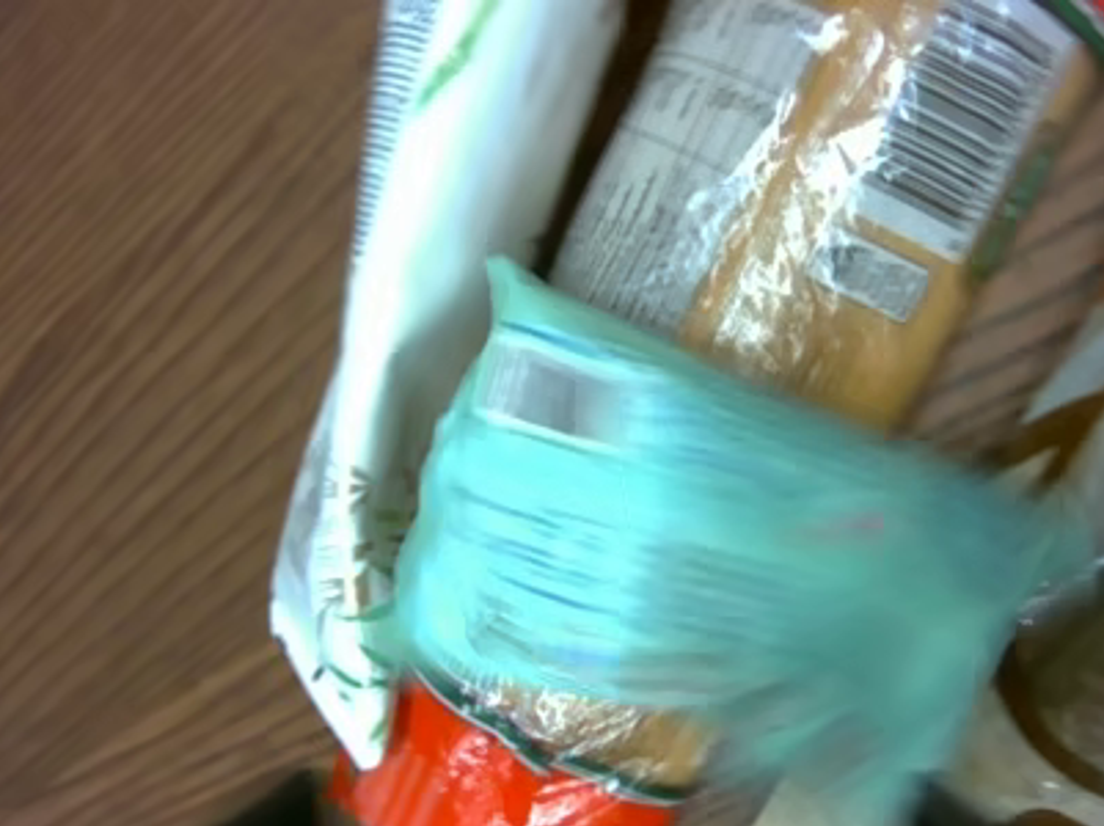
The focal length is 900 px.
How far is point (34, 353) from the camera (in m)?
0.280
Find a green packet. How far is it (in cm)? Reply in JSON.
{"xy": [684, 552], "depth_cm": 16.5}
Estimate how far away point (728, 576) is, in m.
0.166
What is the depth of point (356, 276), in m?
0.185
